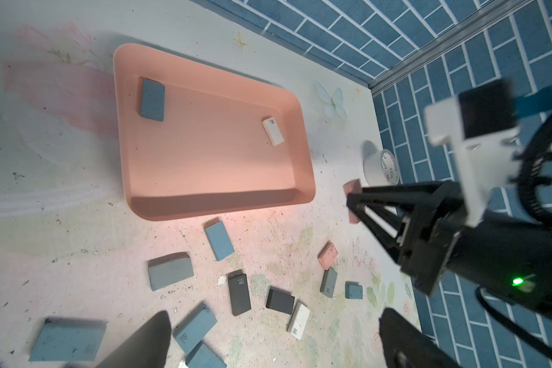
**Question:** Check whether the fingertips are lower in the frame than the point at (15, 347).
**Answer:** No.

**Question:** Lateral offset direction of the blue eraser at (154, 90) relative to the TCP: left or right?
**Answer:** Left.

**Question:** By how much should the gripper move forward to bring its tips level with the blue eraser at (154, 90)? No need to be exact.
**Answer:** 23 centimeters.

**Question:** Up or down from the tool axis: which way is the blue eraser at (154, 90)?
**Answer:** Up.

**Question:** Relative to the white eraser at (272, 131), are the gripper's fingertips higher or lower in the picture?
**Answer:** Lower.

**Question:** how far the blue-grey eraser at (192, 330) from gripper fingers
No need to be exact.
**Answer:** 20 centimeters.

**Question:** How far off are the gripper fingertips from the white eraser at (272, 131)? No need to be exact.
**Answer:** 32 centimeters.

